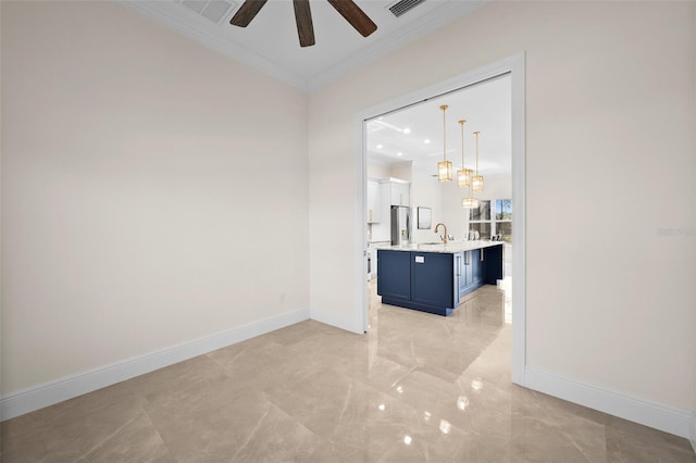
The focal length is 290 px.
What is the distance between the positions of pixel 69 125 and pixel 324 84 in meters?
2.59

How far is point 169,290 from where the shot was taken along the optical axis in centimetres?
263

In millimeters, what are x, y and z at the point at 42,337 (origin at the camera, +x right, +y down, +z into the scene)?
(-2151, 748, 2018)

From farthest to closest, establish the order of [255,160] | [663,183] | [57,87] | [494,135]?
1. [494,135]
2. [255,160]
3. [57,87]
4. [663,183]

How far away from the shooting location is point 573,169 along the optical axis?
6.54ft

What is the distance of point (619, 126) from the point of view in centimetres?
183

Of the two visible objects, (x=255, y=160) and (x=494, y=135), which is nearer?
(x=255, y=160)

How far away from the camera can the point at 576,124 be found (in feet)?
6.48

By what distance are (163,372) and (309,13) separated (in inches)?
122

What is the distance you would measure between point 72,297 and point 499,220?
10381 mm

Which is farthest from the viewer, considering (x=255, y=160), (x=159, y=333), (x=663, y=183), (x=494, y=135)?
(x=494, y=135)

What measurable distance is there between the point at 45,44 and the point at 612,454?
438 cm

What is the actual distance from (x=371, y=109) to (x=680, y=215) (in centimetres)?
259

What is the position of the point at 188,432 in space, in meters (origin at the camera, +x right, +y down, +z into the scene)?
(-0.96, 1.21, 1.73)

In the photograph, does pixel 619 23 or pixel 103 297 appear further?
pixel 103 297

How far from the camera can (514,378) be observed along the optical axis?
87.5 inches

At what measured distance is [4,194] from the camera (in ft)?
6.14

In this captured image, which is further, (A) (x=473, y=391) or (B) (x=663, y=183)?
(A) (x=473, y=391)

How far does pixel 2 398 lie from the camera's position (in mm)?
1845

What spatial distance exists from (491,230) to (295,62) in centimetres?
865

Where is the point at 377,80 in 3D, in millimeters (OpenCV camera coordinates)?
(327, -1649, 3133)

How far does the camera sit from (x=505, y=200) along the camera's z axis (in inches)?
375

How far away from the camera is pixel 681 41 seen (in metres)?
1.66
